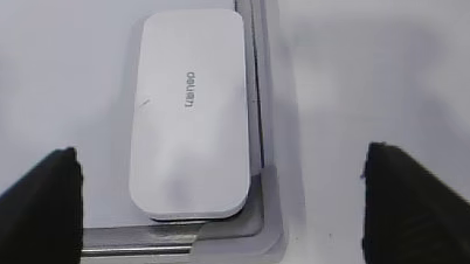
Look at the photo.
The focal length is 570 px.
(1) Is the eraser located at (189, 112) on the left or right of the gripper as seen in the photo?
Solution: left
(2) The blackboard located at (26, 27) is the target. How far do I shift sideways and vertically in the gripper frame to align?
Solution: 12.5 cm to the left / 6.5 cm down
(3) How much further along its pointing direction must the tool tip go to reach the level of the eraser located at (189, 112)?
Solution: about 17.2 cm
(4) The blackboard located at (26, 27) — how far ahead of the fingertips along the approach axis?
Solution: about 26.5 cm
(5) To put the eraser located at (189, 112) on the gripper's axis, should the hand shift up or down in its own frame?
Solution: down
